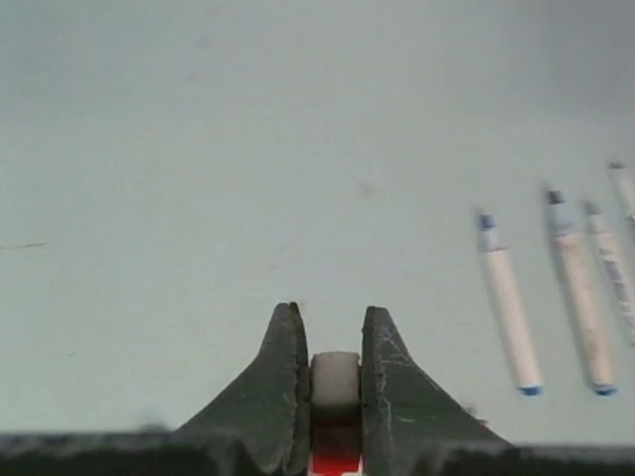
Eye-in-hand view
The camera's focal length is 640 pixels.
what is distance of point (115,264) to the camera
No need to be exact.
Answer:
260mm
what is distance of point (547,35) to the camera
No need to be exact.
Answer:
390mm
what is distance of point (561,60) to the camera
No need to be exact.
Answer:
396mm
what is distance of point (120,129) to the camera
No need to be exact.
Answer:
261mm
